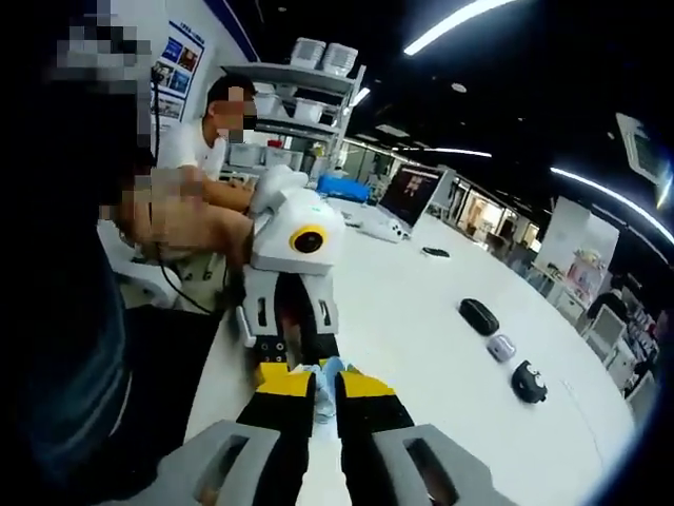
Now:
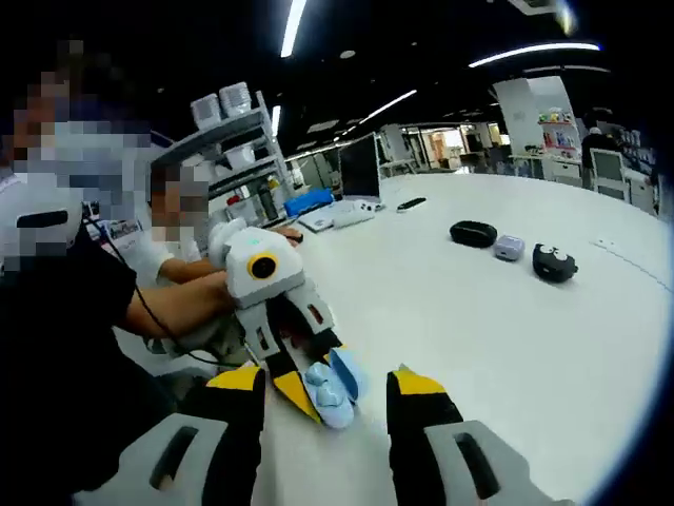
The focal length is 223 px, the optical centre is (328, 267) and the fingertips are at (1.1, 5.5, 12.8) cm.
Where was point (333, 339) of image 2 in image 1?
[332, 347]
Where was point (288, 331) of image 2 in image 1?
[284, 313]
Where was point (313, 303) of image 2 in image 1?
[326, 300]
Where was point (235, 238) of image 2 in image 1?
[294, 193]
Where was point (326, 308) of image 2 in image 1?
[336, 312]
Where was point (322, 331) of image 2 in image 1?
[325, 334]
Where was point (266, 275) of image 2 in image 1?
[305, 251]
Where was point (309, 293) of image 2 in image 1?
[325, 288]
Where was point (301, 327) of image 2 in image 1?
[301, 316]
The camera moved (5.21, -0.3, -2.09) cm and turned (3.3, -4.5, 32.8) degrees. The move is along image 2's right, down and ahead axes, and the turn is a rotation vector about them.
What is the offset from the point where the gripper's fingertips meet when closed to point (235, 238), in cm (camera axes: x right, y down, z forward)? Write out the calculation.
In image 1: (294, 193)
Lens distortion: too large to triangulate
Estimated depth: about 19.7 cm
Right of the camera: about -8.8 cm
Down from the camera: about -2.7 cm
Offset = (right, down, depth) - fingertips = (-8.8, -2.7, 19.7) - (1.1, 5.5, 12.8) = (-9.9, -8.2, 6.9) cm
Between the fingers? no
